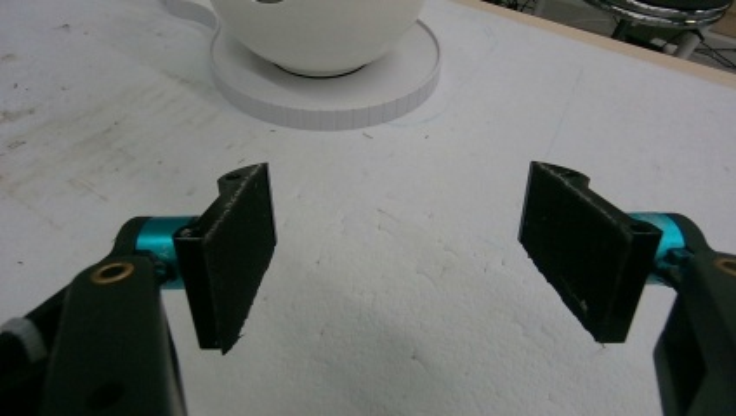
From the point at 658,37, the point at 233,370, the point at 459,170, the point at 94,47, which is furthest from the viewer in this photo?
the point at 658,37

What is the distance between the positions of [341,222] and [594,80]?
0.23m

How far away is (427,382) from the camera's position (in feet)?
0.46

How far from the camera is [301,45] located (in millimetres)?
208

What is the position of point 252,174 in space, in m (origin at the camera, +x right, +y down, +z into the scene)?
(-0.031, -0.009, 0.101)

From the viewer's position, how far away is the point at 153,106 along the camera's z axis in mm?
239

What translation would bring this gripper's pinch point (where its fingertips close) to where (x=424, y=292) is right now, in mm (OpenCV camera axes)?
(16, 30, 53)

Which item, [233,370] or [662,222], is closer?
[662,222]

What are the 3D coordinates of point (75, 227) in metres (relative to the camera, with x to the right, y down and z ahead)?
(-0.139, 0.010, 0.178)

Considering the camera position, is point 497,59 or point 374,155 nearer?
point 374,155

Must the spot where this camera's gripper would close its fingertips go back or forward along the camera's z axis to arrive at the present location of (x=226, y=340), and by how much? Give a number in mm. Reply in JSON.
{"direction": "back", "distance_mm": 32}

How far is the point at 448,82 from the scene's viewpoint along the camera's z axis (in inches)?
10.74

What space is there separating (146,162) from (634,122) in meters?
0.31

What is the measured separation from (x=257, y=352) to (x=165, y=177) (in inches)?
4.41

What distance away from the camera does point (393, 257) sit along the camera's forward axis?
17.6 cm

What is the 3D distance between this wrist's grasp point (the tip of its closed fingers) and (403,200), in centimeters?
8.7

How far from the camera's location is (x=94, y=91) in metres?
0.25

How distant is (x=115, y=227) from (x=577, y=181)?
0.633 feet

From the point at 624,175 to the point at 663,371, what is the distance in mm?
184

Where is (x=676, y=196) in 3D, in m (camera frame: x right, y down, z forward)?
(0.173, -0.006, 0.210)

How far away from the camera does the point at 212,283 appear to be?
7.6 centimetres

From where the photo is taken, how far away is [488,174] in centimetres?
21.4

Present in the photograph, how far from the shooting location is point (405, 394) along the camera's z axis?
0.14 meters

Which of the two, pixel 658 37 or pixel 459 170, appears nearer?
pixel 459 170

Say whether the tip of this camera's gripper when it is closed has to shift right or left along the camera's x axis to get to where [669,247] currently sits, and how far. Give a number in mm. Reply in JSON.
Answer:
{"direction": "right", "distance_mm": 54}

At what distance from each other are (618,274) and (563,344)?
93 millimetres

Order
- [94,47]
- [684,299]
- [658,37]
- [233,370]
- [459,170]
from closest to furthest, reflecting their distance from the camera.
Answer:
1. [684,299]
2. [233,370]
3. [459,170]
4. [94,47]
5. [658,37]
